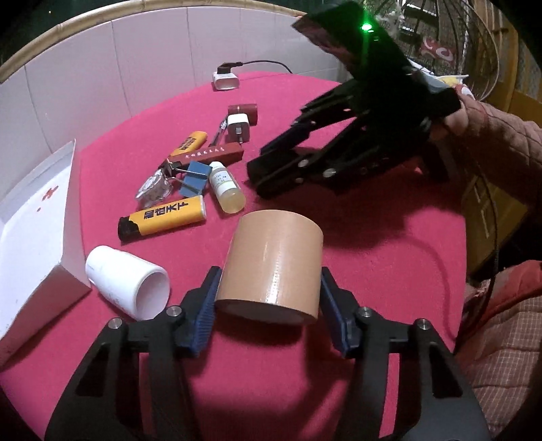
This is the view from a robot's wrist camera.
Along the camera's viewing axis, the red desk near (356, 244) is 5.7 inches out.
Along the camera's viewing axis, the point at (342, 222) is 6.2 inches out.
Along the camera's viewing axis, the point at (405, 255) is 5.4 inches out.
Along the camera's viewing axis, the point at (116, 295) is 3.5 inches out.
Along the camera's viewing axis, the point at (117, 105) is 11.8 inches out.
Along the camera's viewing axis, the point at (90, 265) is 3.8 inches out.
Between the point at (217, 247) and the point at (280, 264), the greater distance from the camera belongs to the point at (217, 247).
